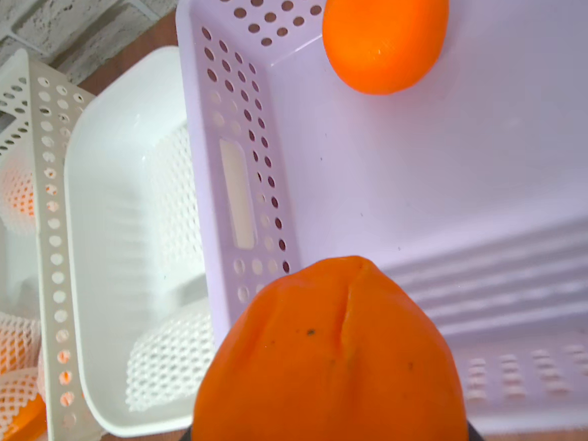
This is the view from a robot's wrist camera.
3D dist the spot at (x=75, y=375) to the spot at (x=585, y=251)	35.4 centimeters
sensor-to-spot at (x=234, y=72) distance	25.0 centimeters
less depth (the spot at (x=108, y=95) vs the spot at (x=585, y=251))	the spot at (x=585, y=251)
